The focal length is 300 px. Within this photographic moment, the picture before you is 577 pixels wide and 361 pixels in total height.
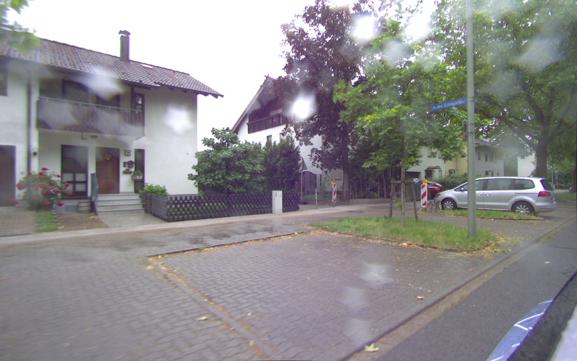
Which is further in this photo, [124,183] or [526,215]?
[124,183]

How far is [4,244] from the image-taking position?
21.9ft

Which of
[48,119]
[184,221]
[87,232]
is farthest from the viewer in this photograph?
[48,119]

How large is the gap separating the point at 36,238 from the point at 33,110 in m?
6.31

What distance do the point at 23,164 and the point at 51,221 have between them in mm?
3351

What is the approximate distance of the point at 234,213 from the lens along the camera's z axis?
12.2m

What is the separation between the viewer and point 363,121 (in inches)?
330

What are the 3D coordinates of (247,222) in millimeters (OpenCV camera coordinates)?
(-1305, 1509, 10418)

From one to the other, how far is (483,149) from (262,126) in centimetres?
3459

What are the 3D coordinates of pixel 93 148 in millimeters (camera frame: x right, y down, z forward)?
(-8580, -1217, 13371)

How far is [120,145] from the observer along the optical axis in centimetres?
1409

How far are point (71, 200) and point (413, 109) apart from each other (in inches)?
542

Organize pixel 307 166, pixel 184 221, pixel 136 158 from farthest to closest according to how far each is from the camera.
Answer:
1. pixel 307 166
2. pixel 136 158
3. pixel 184 221

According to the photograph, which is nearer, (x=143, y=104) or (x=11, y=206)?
(x=11, y=206)

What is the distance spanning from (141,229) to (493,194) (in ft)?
46.7

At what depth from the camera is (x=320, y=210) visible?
47.0 feet

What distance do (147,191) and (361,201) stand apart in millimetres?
11638

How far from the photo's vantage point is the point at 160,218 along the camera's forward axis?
11.1m

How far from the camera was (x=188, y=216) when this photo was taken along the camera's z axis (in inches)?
429

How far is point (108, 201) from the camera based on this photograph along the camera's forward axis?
12.3 m

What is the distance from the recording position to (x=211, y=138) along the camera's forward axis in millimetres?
12891

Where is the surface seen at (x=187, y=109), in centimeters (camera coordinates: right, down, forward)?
(-529, -353, 1618)
